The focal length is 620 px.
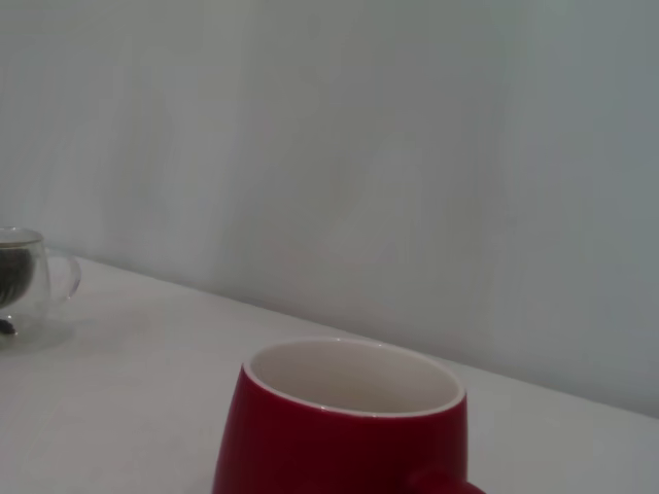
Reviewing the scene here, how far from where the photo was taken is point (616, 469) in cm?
38.6

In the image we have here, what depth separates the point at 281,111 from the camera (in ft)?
1.998

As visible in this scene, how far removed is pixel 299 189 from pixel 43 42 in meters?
0.388

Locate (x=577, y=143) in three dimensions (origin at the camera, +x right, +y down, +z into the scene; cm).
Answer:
(18.8, -8.2, 49.1)

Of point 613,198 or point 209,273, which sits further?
point 209,273

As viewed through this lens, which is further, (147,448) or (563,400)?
(563,400)

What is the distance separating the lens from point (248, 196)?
0.639 m

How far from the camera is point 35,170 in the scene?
779mm

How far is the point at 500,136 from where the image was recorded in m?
0.516

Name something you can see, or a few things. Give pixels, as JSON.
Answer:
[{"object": "glass", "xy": [30, 272]}, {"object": "red cup", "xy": [340, 433]}]

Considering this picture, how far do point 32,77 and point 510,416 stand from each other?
670 mm

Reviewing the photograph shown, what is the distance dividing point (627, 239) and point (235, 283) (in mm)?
377

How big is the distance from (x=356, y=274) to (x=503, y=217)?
0.482 feet

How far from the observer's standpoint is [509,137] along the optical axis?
0.513m

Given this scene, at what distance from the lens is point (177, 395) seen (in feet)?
1.351

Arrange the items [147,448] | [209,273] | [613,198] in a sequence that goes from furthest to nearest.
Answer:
[209,273] > [613,198] > [147,448]

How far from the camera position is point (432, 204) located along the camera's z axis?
54.9cm

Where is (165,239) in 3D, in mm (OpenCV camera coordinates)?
(-191, -10, 697)
